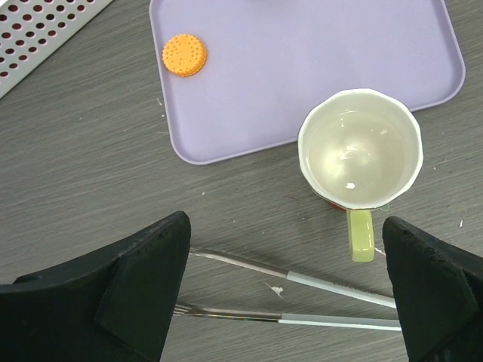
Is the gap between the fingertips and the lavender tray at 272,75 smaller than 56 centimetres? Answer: Yes.
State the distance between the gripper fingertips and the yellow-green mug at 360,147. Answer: Approx. 19.0 centimetres.
